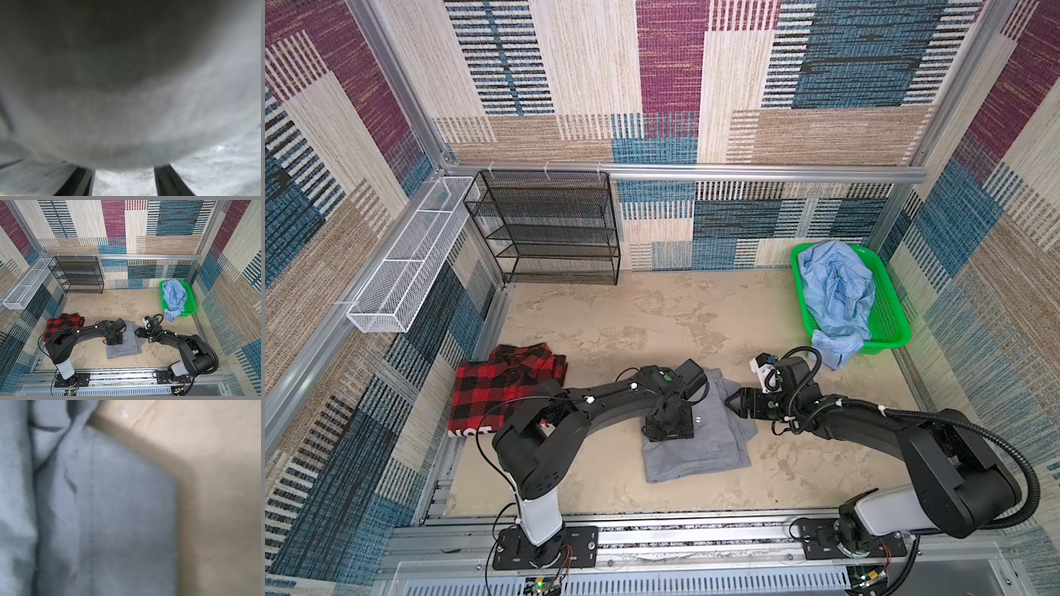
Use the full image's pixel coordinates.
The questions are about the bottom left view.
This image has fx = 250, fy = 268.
Tell me if the spot at [27, 422] is beyond 6.4 cm from the camera. True or false?
true
Report the depth value at the folded strip at pixel [112, 528].
10.4 cm
distance camera the spot at [8, 529]
11.1 cm
How far back from the lens is the spot at [187, 407]?
10.7 cm
I'm wondering how far the folded strip at pixel [112, 528] is from the spot at [8, 529].
5.0 cm
